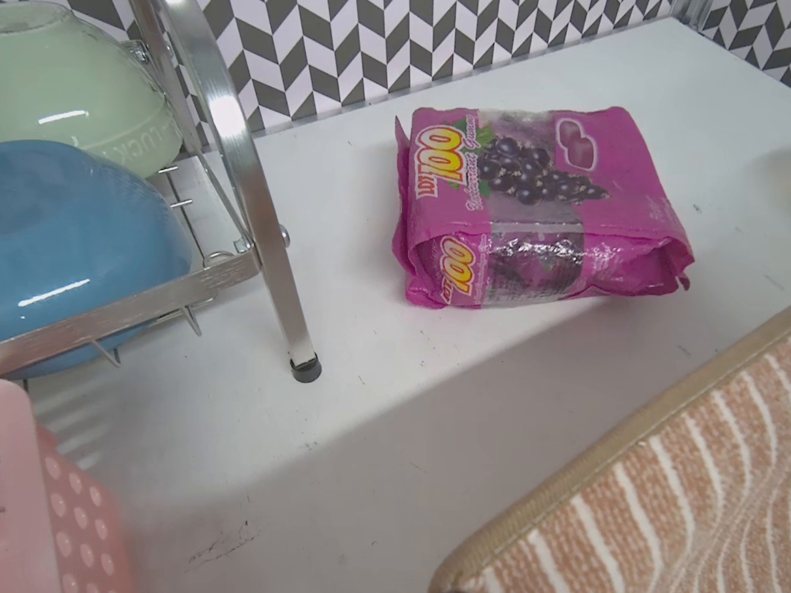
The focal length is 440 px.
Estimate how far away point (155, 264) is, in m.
0.190
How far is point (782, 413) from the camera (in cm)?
14.7
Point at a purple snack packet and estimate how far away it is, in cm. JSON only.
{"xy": [536, 214], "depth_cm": 24.1}
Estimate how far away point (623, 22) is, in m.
0.521
